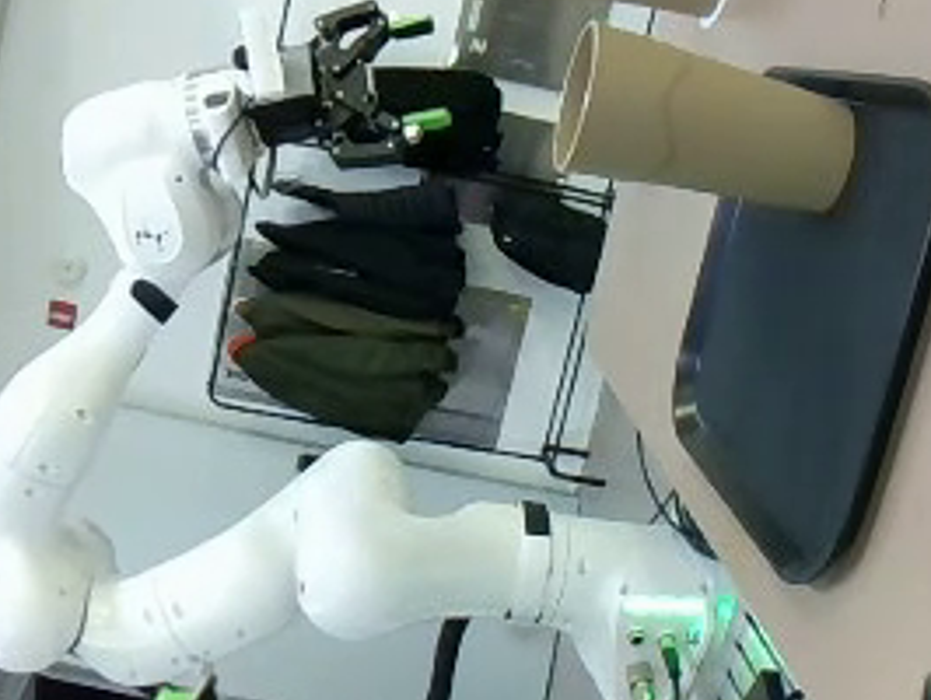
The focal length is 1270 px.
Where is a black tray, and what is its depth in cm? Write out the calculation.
Position in the image: (810, 306)
Opposite edges: (750, 534), (874, 78)
Span in the image = √((874 - 750)² + (534 - 78)²) = 473 px
Actual span ≈ 26.5 cm
Distance = focal length · actual span / span in the image = 1270 · 26.5 / 473 = 71.2 cm
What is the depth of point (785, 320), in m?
0.754
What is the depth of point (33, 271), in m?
4.292
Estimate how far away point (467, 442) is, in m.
4.694
